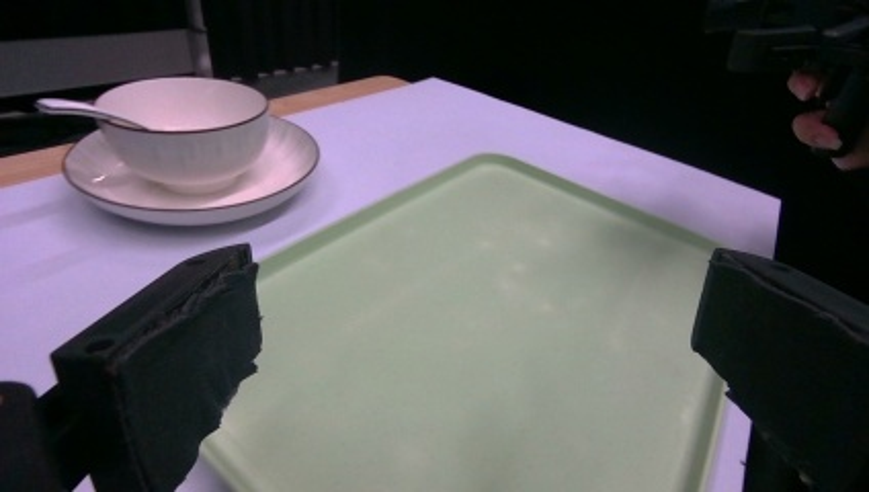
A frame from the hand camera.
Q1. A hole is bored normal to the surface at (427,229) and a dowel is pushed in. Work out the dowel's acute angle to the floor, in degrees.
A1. 89°

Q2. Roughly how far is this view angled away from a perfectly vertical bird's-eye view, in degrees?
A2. 54°

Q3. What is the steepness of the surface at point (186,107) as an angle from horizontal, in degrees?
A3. 45°

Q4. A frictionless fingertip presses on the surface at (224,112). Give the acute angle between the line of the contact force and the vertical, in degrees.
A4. 50°

